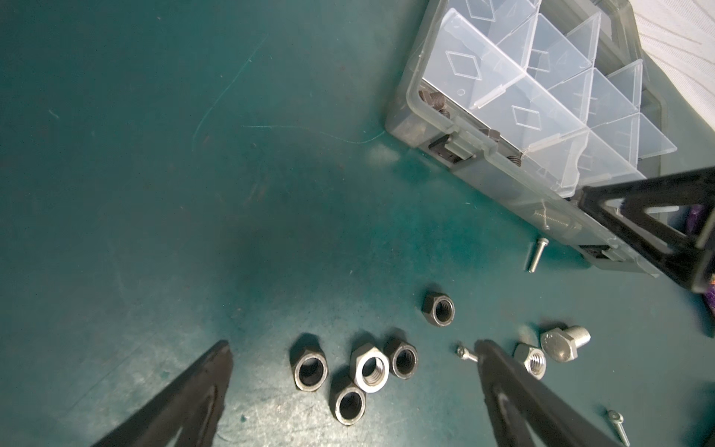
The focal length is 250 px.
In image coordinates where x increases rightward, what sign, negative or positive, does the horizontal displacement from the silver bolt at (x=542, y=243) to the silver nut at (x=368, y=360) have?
Negative.
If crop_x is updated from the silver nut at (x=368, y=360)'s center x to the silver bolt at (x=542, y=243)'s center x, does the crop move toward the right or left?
Right.
